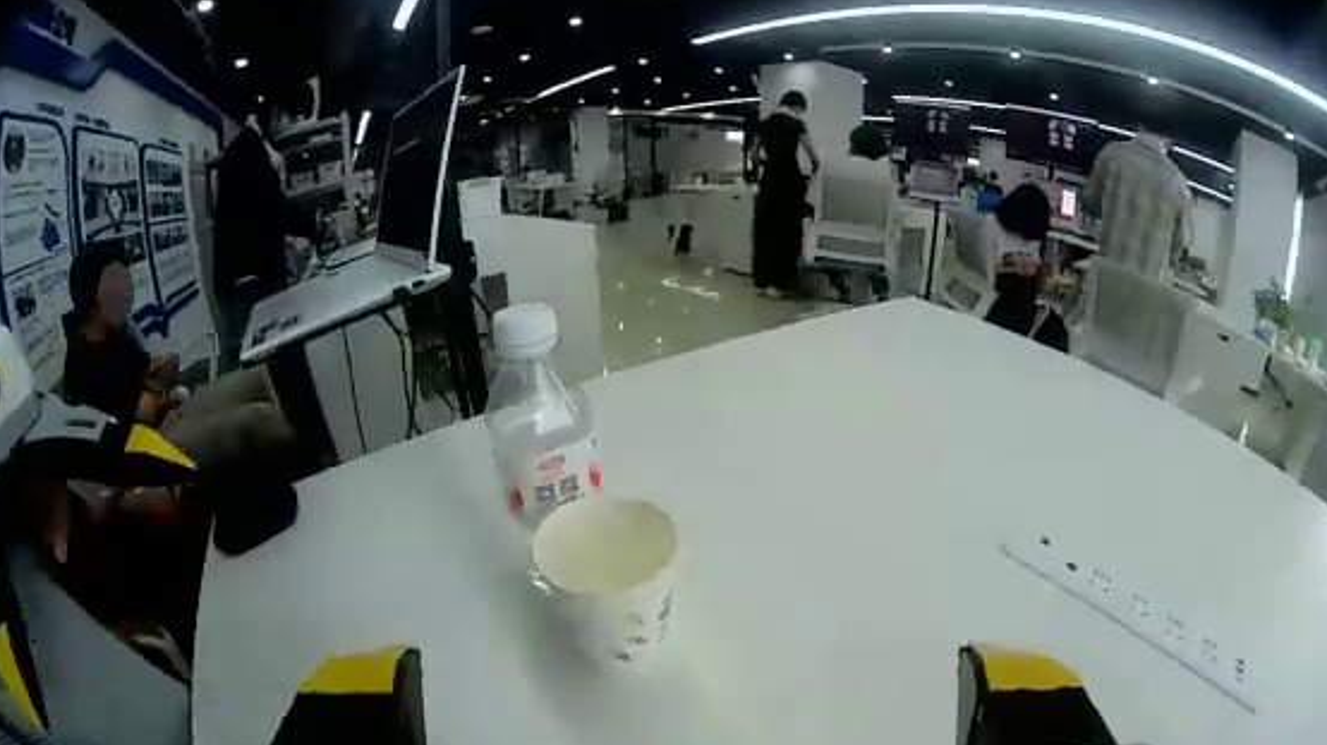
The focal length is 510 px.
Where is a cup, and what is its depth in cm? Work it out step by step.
Pixel: (602, 554)
Edge pixels: (531, 572), (672, 588)
Apparent size = sqrt((672 - 531)^2 + (588 - 572)^2) = 142 px
Actual size: about 6.6 cm
Depth = focal length * actual size / apparent size = 510 * 6.6 / 142 = 23.7 cm
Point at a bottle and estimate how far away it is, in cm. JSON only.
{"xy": [540, 418], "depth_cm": 24.7}
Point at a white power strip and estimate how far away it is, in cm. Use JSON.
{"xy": [1045, 554], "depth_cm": 31.9}
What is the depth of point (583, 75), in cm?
416.9
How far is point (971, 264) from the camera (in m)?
2.076
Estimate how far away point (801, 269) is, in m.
3.272
